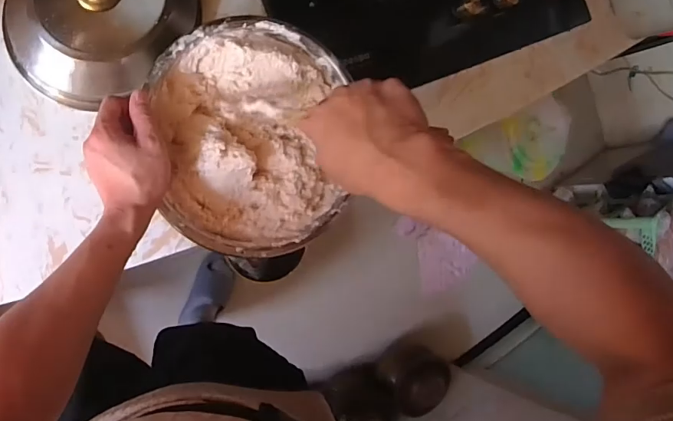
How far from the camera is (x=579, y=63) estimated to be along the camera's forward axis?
2.521 feet

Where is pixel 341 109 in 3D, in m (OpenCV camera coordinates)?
(0.004, -0.075, 0.350)

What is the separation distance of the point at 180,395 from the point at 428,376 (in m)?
0.968

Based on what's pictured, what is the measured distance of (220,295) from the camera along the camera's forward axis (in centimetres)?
120.0

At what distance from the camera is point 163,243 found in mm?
514

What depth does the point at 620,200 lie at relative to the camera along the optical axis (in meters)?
1.096

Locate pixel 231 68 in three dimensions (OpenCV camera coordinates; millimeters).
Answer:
(-107, -145, 461)

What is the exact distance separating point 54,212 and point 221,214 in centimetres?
19.0

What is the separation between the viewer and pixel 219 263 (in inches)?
48.13

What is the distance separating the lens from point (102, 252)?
34.7cm

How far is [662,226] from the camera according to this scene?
87.4 cm

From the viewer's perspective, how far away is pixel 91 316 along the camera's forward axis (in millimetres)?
338

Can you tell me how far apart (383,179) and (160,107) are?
0.251 m

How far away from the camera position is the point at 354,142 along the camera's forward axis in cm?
33.9

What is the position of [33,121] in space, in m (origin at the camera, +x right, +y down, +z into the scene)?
(-0.337, -0.090, 0.442)
